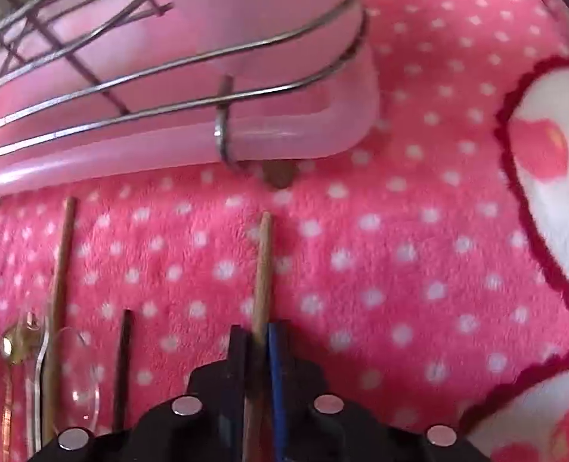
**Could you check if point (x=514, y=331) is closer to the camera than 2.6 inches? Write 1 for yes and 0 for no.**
0

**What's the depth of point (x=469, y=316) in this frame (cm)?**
Depth: 11.1 centimeters.

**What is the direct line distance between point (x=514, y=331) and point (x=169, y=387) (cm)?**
It comes to 12.6 centimeters.

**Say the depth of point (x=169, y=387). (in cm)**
It's about 12.4 centimeters away.

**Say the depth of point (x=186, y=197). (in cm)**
Estimated at 15.2 centimeters.

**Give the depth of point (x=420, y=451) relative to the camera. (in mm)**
That's 66 millimeters.

